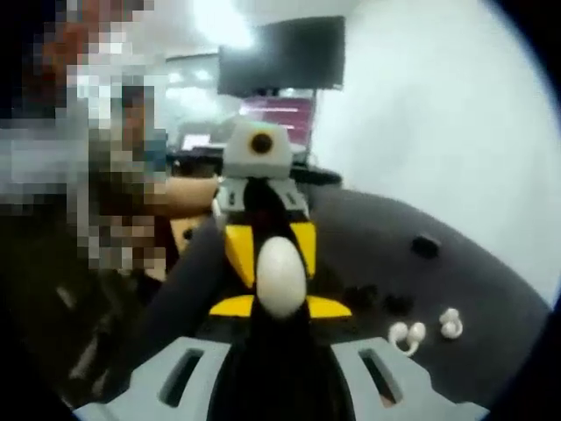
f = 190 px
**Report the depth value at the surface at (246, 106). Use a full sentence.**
From the lens, the surface at (246, 106) is about 0.777 metres away.

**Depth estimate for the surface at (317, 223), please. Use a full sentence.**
Seen from the camera, the surface at (317, 223) lies at a depth of 0.304 metres.

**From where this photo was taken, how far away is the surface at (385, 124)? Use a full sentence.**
The distance between the camera and the surface at (385, 124) comes out to 0.807 metres.

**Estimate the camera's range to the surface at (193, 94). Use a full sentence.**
The surface at (193, 94) has a depth from the camera of 2.087 metres.

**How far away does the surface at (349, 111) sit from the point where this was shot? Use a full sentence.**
The distance between the camera and the surface at (349, 111) comes out to 1.204 metres.

